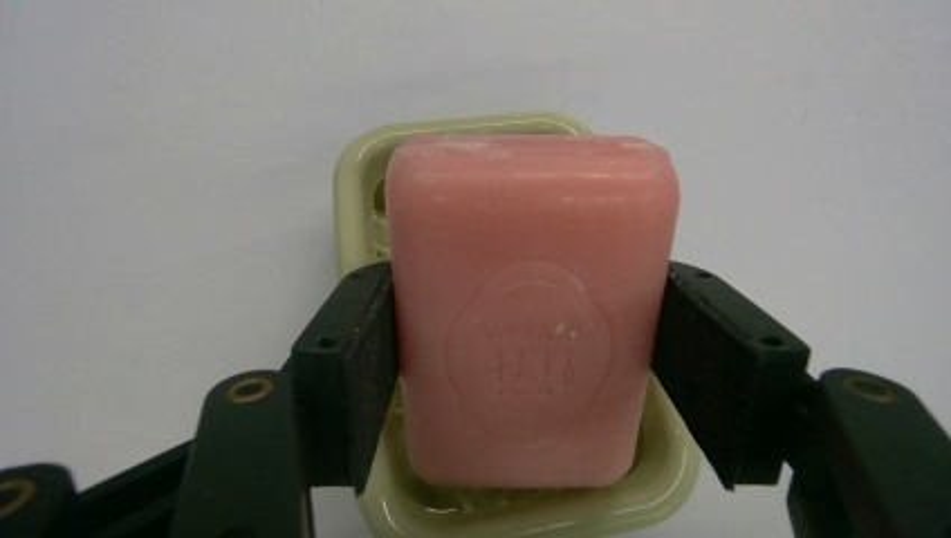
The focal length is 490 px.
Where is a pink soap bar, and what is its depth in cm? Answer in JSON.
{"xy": [532, 218], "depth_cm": 8.2}
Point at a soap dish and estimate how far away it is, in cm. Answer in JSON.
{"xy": [411, 509], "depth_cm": 11.2}
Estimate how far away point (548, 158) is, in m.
0.08
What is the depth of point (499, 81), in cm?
20.2
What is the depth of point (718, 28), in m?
0.22
